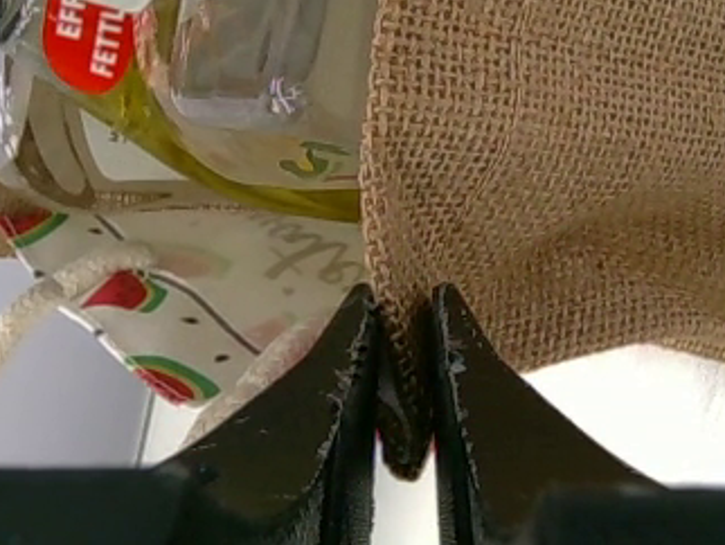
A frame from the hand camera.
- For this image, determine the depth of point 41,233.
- I'd say 10.6 inches.
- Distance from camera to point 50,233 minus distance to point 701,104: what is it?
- Close to 4.4 inches.
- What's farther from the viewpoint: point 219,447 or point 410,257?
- Point 410,257 is the farther one.
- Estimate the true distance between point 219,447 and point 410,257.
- Looks like 2.1 inches.
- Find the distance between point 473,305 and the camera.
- Roughly 5.6 inches from the viewpoint.
